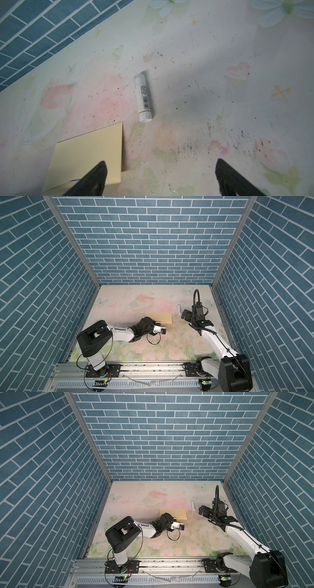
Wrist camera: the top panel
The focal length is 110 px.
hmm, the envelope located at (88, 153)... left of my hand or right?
left
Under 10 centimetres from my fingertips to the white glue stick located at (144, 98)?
no
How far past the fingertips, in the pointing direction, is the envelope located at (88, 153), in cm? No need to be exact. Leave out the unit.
13
